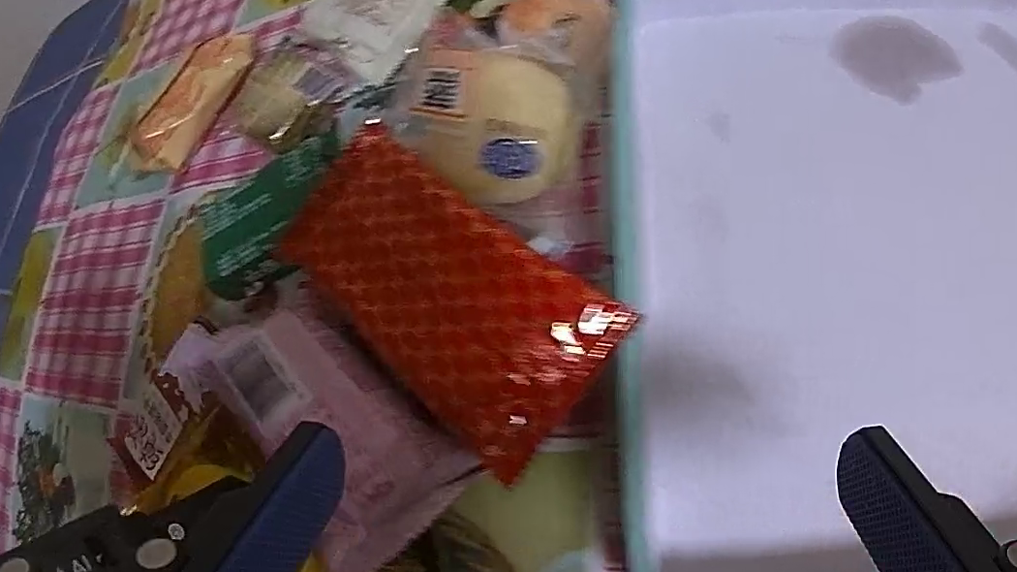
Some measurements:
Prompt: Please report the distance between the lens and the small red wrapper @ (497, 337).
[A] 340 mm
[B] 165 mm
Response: [B]

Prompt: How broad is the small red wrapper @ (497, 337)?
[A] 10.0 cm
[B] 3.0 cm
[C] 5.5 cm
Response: [C]

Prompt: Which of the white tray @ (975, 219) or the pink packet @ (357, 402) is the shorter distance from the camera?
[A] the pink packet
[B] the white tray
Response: [A]

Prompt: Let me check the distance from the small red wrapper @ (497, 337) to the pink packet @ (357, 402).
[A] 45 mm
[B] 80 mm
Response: [A]

